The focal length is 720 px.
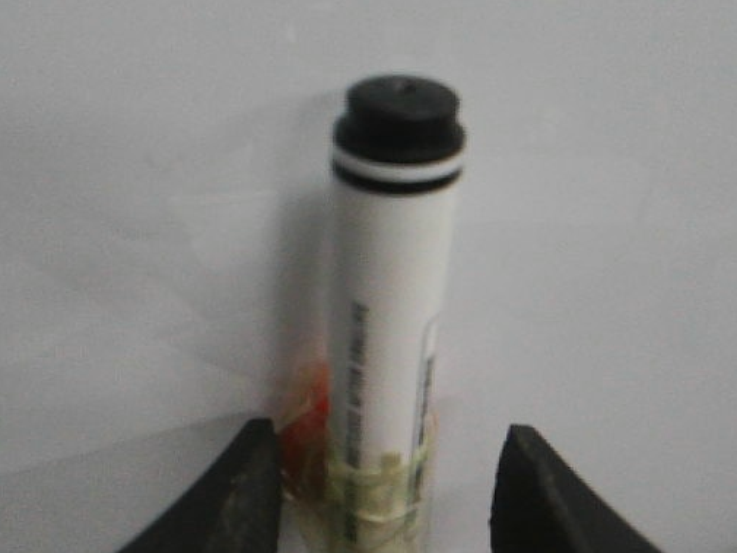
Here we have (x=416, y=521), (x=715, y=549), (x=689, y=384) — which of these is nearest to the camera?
(x=416, y=521)

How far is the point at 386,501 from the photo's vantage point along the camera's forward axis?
10.9 centimetres

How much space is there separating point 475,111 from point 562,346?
5.5cm

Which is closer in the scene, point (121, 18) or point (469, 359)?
point (121, 18)

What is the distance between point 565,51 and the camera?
9.3 cm

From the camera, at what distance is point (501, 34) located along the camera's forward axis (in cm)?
8.9

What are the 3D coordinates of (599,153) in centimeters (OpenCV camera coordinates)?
(3.4, -1.8, 10.5)

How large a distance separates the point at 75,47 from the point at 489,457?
0.358 ft

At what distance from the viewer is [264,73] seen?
0.083 m

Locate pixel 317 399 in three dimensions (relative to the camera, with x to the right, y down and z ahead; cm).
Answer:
(-0.8, 2.0, 11.7)

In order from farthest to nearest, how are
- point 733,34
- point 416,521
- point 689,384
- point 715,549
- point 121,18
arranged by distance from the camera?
1. point 715,549
2. point 689,384
3. point 416,521
4. point 733,34
5. point 121,18

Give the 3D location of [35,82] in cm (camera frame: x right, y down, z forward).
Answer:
(-3.5, -2.0, 7.7)

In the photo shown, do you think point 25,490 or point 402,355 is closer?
point 402,355

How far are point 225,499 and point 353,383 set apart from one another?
22 mm

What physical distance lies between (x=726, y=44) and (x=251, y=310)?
0.077 m

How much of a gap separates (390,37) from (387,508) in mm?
69

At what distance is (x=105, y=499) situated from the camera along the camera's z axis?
0.120 m

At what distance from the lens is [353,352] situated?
0.094 metres

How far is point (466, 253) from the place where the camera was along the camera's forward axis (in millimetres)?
109

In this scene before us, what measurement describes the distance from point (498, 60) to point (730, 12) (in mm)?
34

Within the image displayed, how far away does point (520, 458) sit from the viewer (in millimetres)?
100

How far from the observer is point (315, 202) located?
96 millimetres

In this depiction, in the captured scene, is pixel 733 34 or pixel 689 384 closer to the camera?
pixel 733 34
